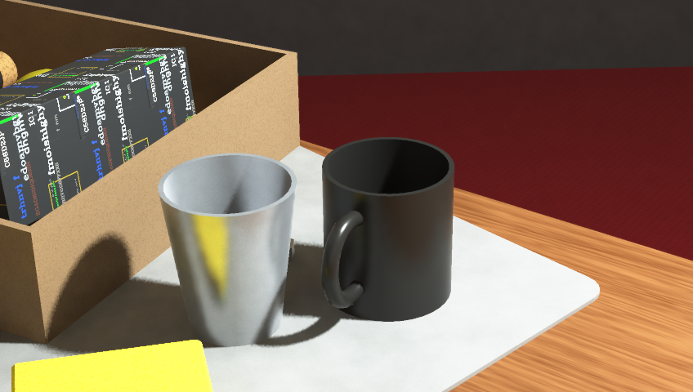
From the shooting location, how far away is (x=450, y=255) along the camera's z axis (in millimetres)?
832

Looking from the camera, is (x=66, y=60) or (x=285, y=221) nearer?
(x=285, y=221)

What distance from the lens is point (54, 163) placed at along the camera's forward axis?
2.823 feet

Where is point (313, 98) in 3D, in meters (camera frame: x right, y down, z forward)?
(-0.078, -0.230, 3.236)

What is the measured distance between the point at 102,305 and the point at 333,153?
0.555ft

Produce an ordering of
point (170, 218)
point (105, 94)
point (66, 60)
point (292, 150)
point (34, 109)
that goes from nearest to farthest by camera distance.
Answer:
point (170, 218)
point (34, 109)
point (105, 94)
point (292, 150)
point (66, 60)

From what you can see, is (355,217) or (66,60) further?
(66,60)

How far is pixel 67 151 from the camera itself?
34.28 inches

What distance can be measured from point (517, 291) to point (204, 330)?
0.196m

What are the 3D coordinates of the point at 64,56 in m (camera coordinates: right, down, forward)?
(-0.228, -0.112, 1.107)

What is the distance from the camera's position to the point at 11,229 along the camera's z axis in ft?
2.544

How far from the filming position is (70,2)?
127.99 inches

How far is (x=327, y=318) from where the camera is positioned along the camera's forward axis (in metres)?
0.825

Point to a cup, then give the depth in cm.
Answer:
[230,247], 75.8 cm

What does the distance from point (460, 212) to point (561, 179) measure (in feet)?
6.369

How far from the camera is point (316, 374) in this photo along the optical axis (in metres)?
0.774

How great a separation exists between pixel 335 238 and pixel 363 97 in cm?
247.9

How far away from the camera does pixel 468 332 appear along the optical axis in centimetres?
80.9
